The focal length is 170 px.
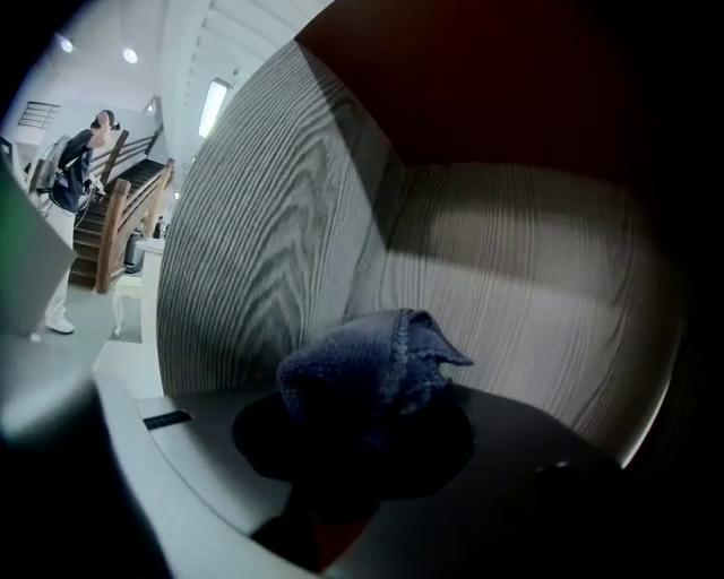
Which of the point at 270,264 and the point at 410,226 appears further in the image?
the point at 410,226

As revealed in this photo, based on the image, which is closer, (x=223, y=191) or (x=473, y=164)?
(x=223, y=191)

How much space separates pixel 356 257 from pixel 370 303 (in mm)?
45

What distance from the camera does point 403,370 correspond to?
6.5 cm

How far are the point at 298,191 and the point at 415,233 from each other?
0.09 meters

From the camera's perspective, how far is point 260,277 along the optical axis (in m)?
0.07

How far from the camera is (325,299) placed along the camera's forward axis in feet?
0.34

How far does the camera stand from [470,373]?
0.10 meters

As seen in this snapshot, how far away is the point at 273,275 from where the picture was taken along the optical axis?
7.4cm

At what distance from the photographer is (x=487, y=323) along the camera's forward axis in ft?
0.31

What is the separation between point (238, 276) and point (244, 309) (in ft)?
0.05

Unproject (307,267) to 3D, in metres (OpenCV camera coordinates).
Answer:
(-0.028, -0.009, 0.088)

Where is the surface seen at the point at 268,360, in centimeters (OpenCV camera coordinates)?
(-4.8, 4.0, 8.0)

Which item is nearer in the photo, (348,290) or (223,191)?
(223,191)

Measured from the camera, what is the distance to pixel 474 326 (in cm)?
9.9

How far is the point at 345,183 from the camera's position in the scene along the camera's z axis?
93 millimetres

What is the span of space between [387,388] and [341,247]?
0.263 feet
